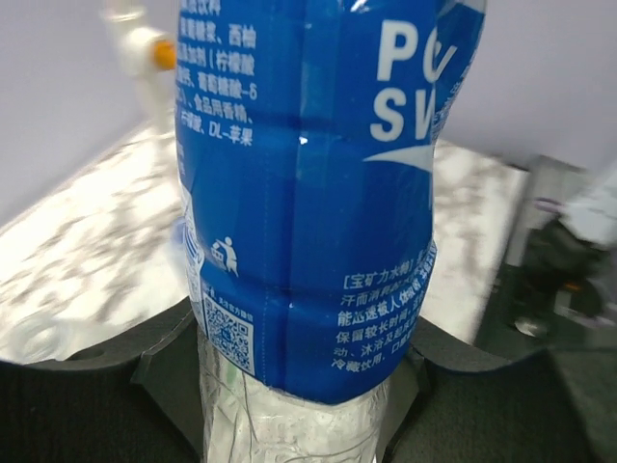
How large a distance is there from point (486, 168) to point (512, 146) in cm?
9.7

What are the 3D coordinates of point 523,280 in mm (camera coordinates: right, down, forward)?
(329, 68, 582)

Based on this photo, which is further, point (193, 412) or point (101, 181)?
point (101, 181)

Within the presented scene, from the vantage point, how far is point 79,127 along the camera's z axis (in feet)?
2.177

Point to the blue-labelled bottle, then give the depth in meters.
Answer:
[308, 192], 0.059 meters

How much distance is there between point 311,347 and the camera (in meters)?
0.071

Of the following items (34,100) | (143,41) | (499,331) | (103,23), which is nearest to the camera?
(143,41)

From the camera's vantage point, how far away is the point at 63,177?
67.3cm

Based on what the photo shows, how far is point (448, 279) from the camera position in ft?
1.928

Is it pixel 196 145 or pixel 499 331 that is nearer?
pixel 196 145

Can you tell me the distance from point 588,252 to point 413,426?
0.500 metres

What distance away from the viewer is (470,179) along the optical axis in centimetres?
72.1

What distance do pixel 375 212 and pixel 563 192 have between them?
2.622ft

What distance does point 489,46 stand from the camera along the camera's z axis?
2.184 ft

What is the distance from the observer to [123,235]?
60.8cm

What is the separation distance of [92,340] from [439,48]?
1.132ft

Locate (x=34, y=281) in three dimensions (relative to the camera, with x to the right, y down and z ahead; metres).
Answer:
(-0.411, 0.066, 0.553)

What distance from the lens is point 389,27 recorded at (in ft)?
0.171
